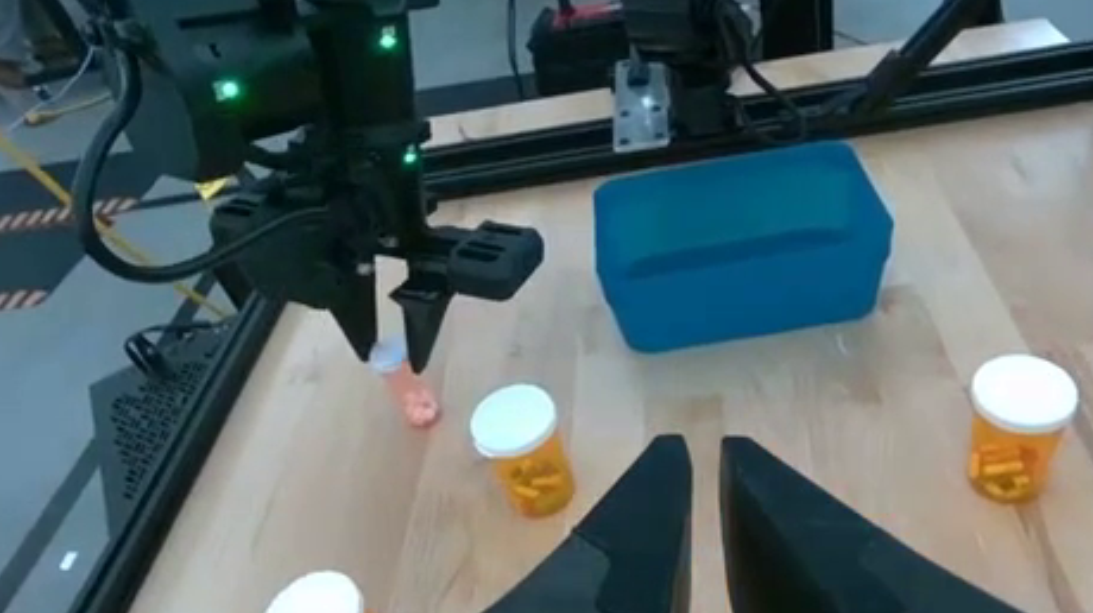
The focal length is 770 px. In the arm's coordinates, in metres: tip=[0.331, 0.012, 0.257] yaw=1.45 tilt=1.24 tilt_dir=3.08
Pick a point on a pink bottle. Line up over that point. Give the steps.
Pink bottle: at (417, 402)
Spot straight below the gripper: below the picture
Offset right in the picture ≈ -0.192 m
Offset up in the picture ≈ 0.283 m
Picture right, in the arm's axes = (cos(yaw), sin(yaw)) = (cos(1.45), sin(1.45)) = (0.121, 0.993)
Picture up, in the arm's axes = (-sin(yaw), cos(yaw)) = (-0.993, 0.121)
Move = offset right × picture right + offset up × picture up = -0.192 × (0.121, 0.993) + 0.283 × (-0.993, 0.121) = (-0.304, -0.156) m
Goal = tip + move = (0.331, 0.012) + (-0.304, -0.156) = (0.027, -0.144) m
Distance to move = √((-0.304)² + (-0.156)²) = 0.342 m
Lined up already (within 0.02 m)? 0.342 ≥ 0.02, so no
